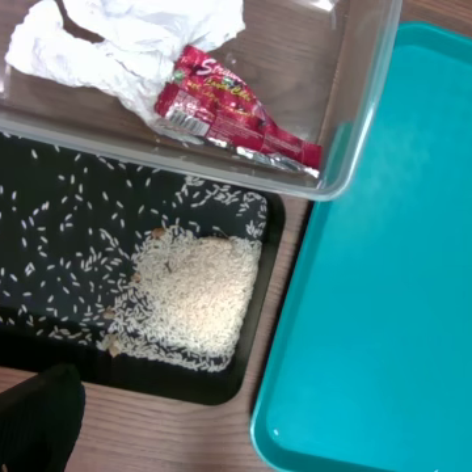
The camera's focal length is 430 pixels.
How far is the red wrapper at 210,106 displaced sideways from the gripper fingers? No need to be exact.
For the red wrapper at 210,106: 2 inches to the left.
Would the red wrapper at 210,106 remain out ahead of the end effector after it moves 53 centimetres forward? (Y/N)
N.
